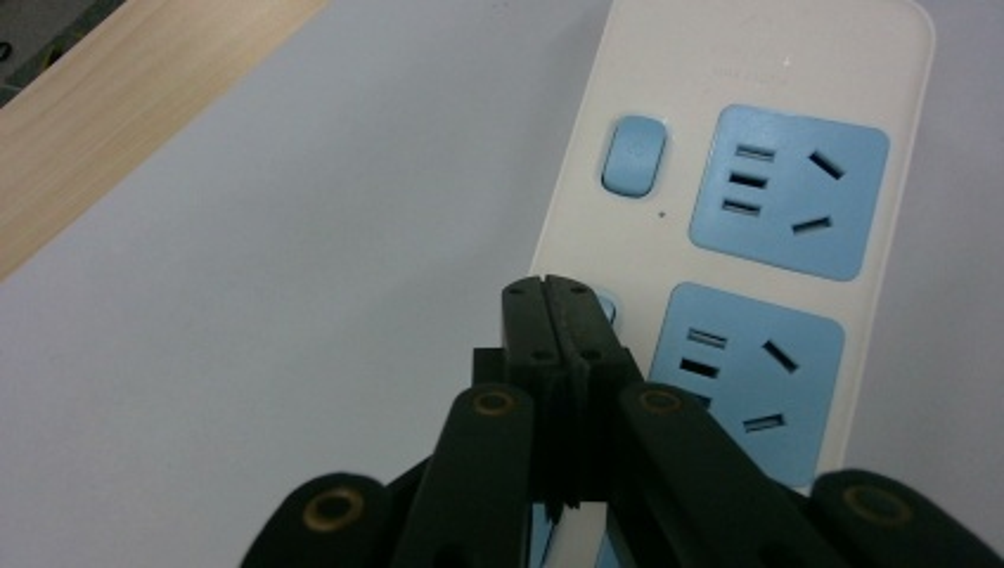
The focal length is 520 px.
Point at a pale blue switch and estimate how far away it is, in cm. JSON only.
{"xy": [633, 157], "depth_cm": 11.7}
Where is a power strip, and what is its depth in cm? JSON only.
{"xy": [721, 223], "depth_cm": 11.1}
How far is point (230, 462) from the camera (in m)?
0.15
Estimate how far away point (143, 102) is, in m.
0.22
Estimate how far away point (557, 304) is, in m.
0.09
